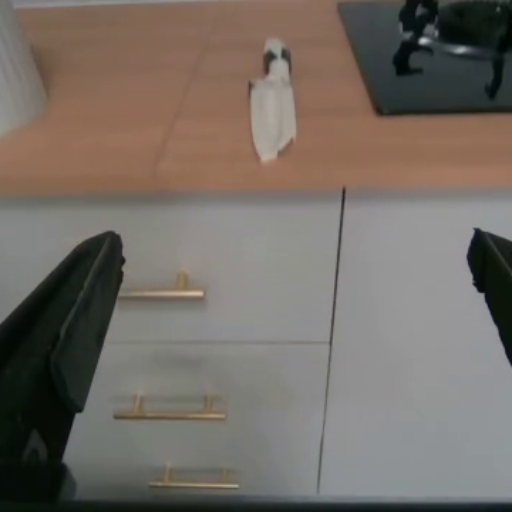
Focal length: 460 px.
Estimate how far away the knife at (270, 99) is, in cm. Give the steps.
Physical span ≈ 4.2 cm
Edges: (250, 101), (294, 98)
Span in pixels = √((294 - 250)² + (101 - 98)²) = 44 px
Depth = focal length · physical span / span in pixels = 460 · 4.2 / 44 = 43.9 cm
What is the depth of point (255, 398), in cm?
64.0
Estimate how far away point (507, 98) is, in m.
0.45
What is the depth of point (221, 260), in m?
0.45
